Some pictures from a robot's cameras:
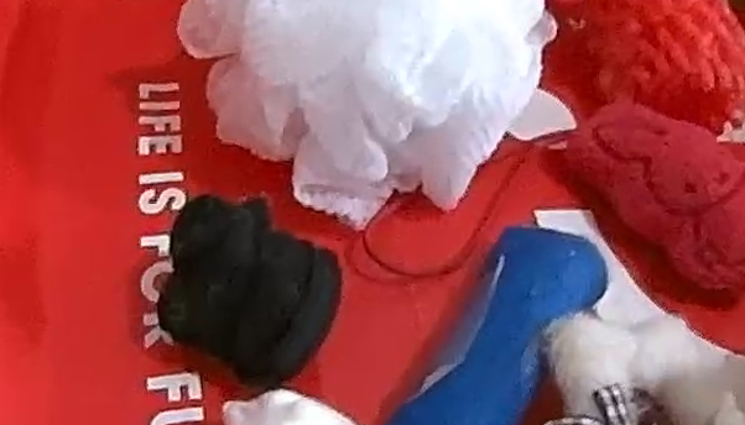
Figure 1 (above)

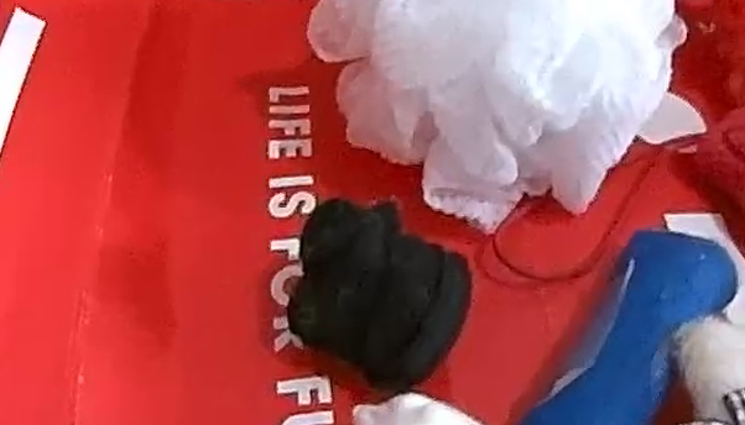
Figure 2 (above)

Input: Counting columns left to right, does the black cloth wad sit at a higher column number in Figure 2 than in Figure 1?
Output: Yes
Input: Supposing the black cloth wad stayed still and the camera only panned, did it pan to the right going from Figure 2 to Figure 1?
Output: Yes
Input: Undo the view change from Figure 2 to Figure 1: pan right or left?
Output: Left
